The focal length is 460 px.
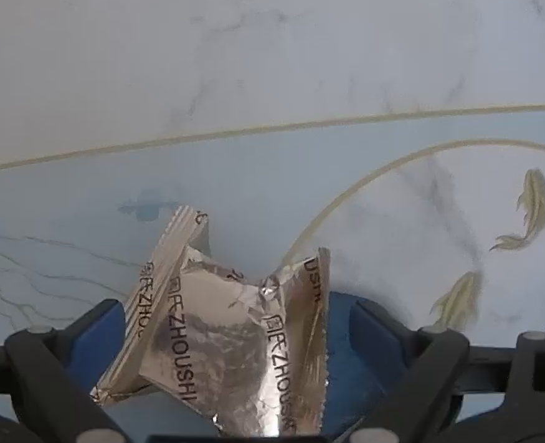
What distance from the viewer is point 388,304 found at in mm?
193

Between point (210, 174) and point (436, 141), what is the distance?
11.7cm

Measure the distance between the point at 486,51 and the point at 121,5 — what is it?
25.1 cm

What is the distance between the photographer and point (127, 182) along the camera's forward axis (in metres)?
0.231

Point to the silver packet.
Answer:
[230, 334]

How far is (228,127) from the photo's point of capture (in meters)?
0.238

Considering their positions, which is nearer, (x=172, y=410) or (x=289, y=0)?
(x=172, y=410)

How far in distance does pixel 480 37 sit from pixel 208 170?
186mm

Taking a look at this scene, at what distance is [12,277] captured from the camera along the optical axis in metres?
0.214

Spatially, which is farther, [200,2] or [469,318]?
[200,2]

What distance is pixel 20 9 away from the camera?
0.313 metres

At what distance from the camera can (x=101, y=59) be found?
272mm

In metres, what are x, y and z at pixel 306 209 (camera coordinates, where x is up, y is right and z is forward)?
(0.006, 0.016, 0.215)

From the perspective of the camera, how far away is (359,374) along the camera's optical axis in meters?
0.173

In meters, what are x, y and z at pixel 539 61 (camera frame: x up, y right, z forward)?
(0.094, 0.168, 0.237)

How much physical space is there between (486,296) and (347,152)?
9.7 centimetres

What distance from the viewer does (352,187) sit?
0.217m
